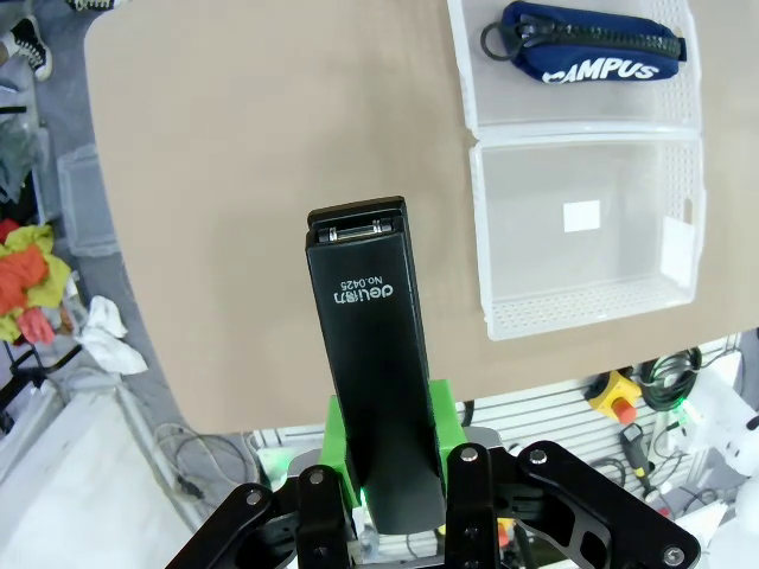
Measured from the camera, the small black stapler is 117 millimetres away.
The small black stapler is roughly 27 millimetres across.
